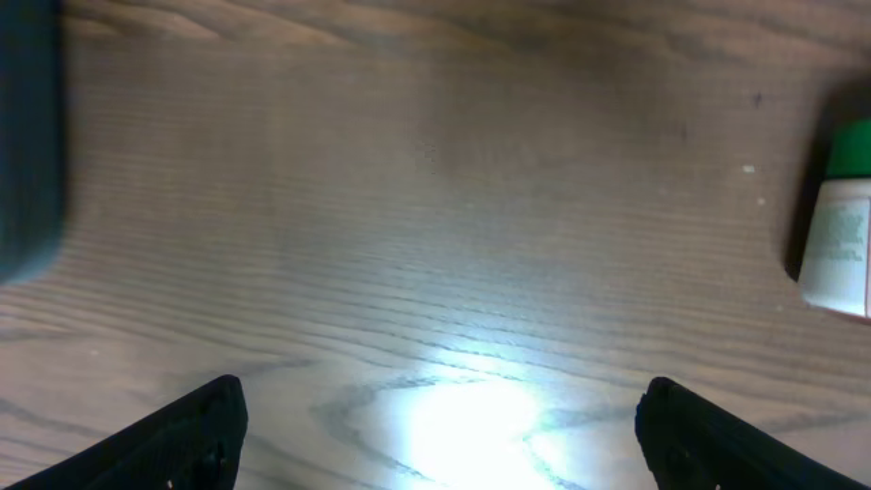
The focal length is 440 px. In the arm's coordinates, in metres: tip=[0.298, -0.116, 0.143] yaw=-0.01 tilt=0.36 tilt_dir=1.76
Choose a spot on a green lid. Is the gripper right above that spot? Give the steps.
Green lid: at (851, 149)
Going straight down, the gripper lands at: (457, 276)
Error right in the picture ≈ 0.175 m
Error up in the picture ≈ 0.067 m
Picture right, in the arm's axes = (cos(yaw), sin(yaw)) = (cos(-0.01), sin(-0.01)) = (1.000, -0.010)
Picture up, in the arm's axes = (-sin(yaw), cos(yaw)) = (0.010, 1.000)
Move = error right × picture right + error up × picture up = 0.175 × (1.000, -0.010) + 0.067 × (0.010, 1.000) = (0.176, 0.065) m
Target = tip + move = (0.298, -0.116) + (0.176, 0.065) = (0.474, -0.051) m
Length of the move = √(0.176² + 0.065²) = 0.188 m
Lined up (within 0.02 m)? 0.188 ≥ 0.02, so no
